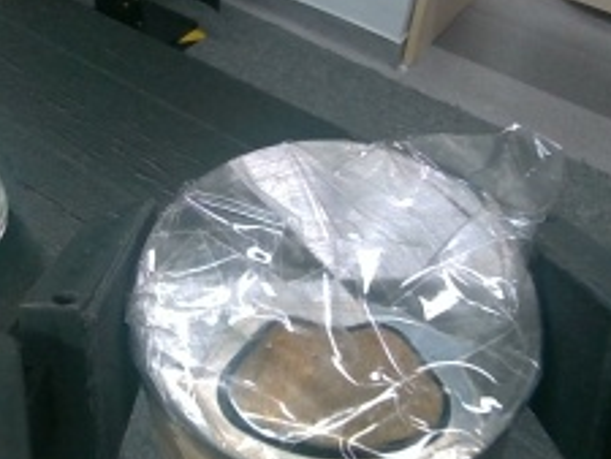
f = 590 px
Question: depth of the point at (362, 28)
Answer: 173.0 cm

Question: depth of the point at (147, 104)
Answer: 27.7 cm

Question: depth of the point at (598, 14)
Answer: 198.5 cm

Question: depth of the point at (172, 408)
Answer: 7.6 cm

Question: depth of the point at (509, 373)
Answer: 8.1 cm

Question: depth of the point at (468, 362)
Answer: 8.1 cm

